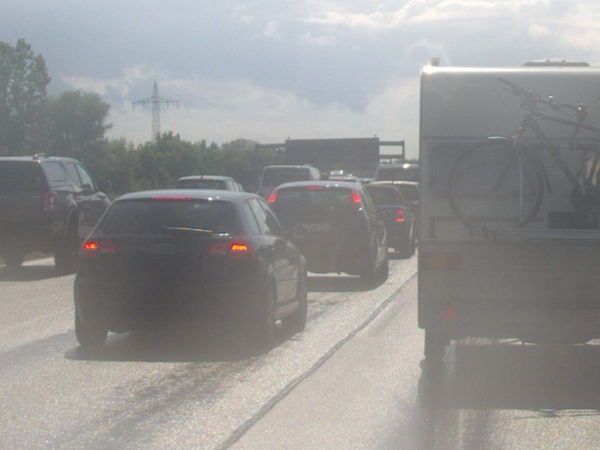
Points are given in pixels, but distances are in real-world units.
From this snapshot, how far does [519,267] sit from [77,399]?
3398 millimetres

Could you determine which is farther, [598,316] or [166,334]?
[166,334]

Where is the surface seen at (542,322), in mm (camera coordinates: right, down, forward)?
(1791, 722, 15814)

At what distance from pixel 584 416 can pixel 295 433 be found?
2.03 meters

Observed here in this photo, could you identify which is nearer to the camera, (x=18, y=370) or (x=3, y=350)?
(x=18, y=370)

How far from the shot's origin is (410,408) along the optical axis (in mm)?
13902

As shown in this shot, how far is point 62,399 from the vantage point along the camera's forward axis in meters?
14.7

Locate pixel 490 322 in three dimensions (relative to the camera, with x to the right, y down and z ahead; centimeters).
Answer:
(142, 72, 1587)

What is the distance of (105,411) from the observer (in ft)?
45.5

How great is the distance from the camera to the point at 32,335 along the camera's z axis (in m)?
20.4

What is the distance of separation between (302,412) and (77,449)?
2.12 meters

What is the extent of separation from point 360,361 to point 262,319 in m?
0.97

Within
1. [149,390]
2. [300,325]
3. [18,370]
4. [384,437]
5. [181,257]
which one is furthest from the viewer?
[300,325]

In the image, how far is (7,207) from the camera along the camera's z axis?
32.7 m

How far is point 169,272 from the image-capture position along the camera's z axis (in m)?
18.3

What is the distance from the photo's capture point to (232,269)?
1821cm

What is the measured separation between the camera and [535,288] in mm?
15732

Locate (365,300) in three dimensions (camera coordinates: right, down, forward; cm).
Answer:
(81, 92, 2616)

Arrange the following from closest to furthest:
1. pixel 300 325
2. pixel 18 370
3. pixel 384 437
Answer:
1. pixel 384 437
2. pixel 18 370
3. pixel 300 325

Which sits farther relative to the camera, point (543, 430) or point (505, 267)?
point (505, 267)

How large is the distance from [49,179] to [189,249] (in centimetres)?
1481

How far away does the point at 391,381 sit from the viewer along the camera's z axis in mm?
16104

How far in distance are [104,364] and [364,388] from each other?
2861mm
